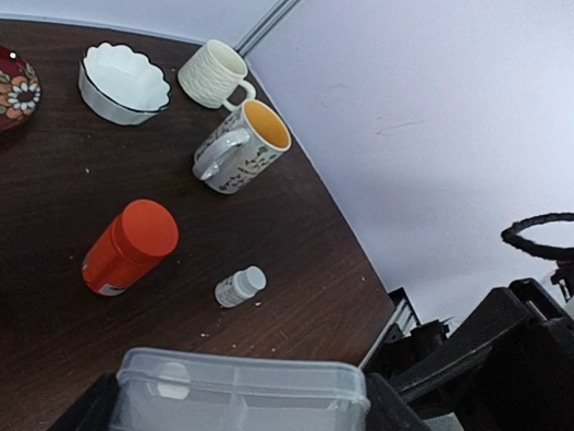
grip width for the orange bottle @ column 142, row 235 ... 5 cm
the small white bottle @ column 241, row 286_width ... 3 cm
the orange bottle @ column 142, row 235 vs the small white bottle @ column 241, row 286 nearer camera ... the orange bottle
